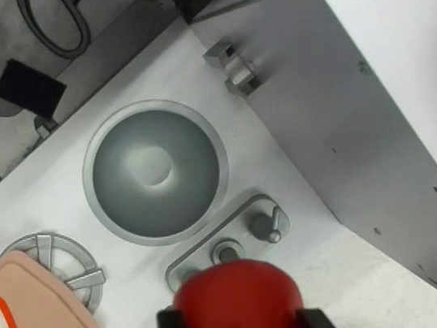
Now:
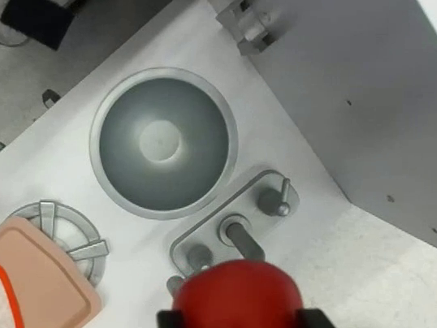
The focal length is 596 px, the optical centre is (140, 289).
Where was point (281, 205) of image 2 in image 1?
[272, 232]
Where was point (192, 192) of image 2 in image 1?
[186, 218]
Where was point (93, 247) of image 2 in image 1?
[90, 276]
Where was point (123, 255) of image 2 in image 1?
[119, 281]
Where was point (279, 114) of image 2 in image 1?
[268, 141]
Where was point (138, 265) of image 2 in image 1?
[135, 290]
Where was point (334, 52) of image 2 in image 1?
[317, 109]
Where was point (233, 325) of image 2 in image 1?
moved
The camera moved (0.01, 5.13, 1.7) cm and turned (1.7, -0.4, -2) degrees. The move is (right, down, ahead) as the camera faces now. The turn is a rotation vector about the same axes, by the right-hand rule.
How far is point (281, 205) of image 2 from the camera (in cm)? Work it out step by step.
Match in image 1: (272, 232)
Lens distortion: small
Without the rotation = (272, 232) rotated by (-1.7, 0.4, 2) degrees = (278, 254)
Disparity in y = 254 - 205 = 49 px
Pixels from centre = 254 - 289 = -35 px
Depth = (focal length * move down - pixels from centre * move ahead) / disparity = (596 * 5.13 - (-35) * 1.7) / 49 = (3057.48 - (-59.5)) / 49 = 3116.98 / 49 = 63.6 cm
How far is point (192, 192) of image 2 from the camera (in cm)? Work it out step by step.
Match in image 1: (186, 218)
Lens distortion: small
Without the rotation = (186, 218) rotated by (-1.7, 0.4, 2) degrees = (192, 238)
Disparity in y = 238 - 192 = 46 px
Pixels from centre = 238 - 289 = -51 px
Depth = (focal length * move down - pixels from centre * move ahead) / disparity = (596 * 5.13 - (-51) * 1.7) / 46 = (3057.48 - (-86.7)) / 46 = 3144.18 / 46 = 68.4 cm
